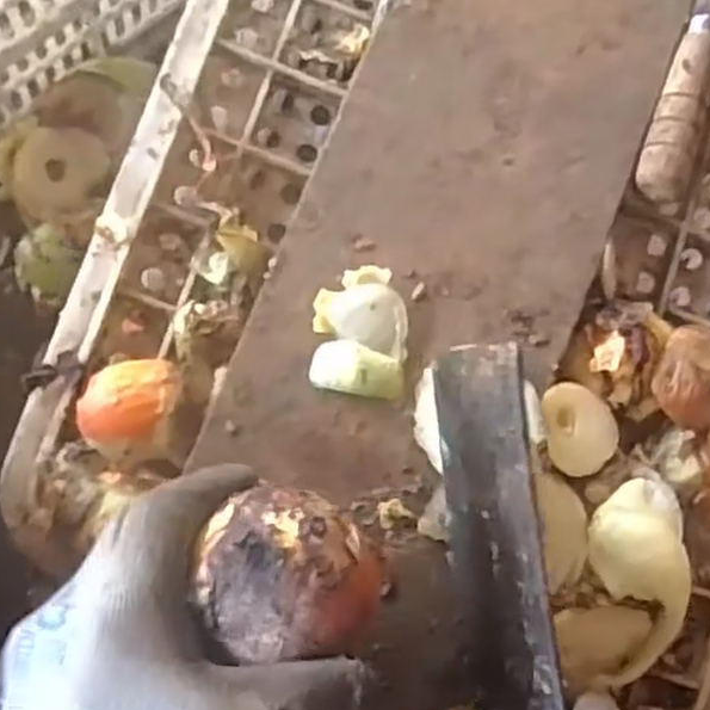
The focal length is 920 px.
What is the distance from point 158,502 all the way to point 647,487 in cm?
22.5

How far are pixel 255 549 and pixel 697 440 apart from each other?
23.6 cm

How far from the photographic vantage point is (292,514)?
0.304 meters

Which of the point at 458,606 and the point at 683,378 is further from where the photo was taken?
the point at 683,378

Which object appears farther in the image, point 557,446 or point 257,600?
point 557,446

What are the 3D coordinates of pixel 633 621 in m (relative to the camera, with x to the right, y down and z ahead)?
(0.118, 0.113, 0.375)

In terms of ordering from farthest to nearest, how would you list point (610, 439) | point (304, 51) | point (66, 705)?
point (304, 51) → point (610, 439) → point (66, 705)

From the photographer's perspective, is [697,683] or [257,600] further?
[697,683]

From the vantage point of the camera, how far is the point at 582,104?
457mm

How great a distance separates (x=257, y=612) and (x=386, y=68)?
28.2 cm

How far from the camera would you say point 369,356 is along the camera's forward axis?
40.0 cm

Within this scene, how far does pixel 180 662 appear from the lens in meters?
0.285

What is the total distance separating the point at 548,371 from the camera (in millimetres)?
411

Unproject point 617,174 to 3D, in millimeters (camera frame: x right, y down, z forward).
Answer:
(124, -83, 446)

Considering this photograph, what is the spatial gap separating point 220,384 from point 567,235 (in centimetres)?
17.3

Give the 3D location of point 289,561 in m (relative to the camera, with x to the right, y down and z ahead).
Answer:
(-0.021, 0.067, 0.292)

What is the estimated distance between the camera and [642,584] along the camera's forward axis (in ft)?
1.216

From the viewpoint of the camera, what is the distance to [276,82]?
45.5 cm

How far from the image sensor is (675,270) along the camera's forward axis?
44.9 centimetres

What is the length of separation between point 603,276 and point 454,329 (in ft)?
0.263

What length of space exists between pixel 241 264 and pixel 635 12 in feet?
0.748

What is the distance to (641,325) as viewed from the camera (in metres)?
0.435

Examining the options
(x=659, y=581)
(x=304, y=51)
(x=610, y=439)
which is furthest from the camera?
(x=304, y=51)
